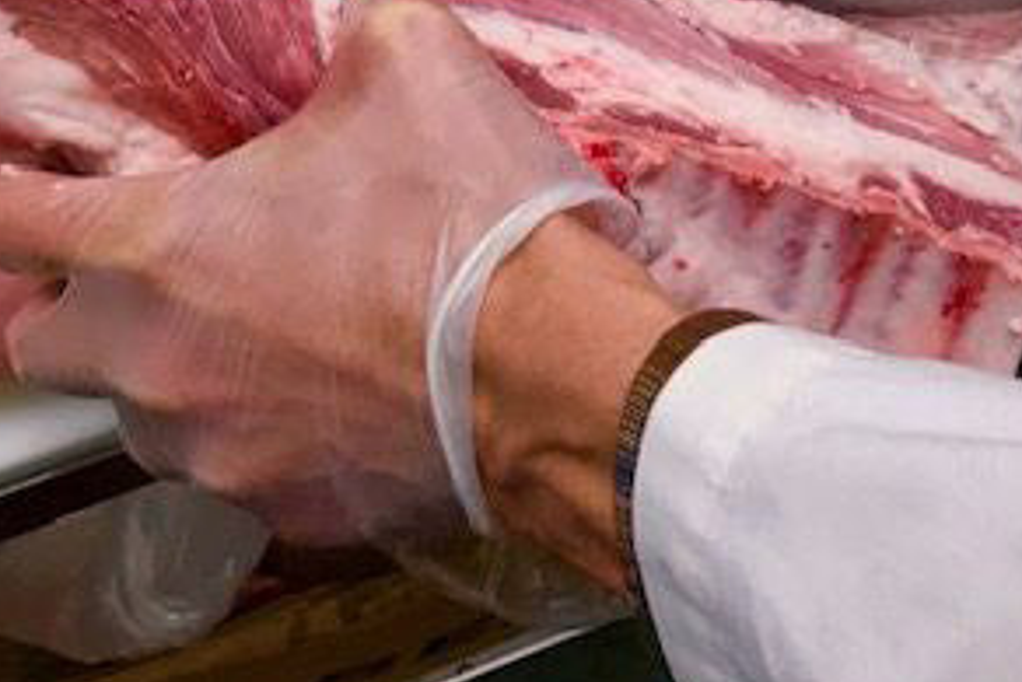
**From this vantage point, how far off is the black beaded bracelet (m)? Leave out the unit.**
0.733

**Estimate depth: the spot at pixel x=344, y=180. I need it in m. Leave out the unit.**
0.807

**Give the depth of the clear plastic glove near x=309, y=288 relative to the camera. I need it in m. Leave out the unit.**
0.802

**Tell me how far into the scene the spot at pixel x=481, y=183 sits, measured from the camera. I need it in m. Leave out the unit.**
0.793

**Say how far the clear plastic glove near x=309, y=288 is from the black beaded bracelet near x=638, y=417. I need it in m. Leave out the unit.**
0.104

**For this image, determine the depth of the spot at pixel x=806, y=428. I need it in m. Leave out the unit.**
0.713

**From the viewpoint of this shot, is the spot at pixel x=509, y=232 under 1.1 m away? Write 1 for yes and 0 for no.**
1

